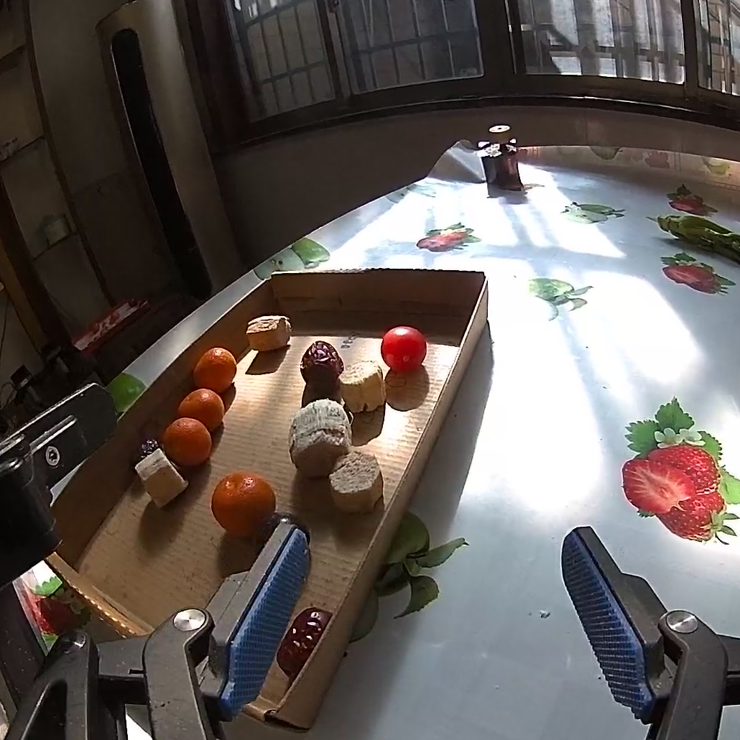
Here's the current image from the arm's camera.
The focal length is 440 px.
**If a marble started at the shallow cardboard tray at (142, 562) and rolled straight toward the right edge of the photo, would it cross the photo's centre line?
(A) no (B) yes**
B

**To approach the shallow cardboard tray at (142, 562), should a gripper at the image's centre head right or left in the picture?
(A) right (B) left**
B

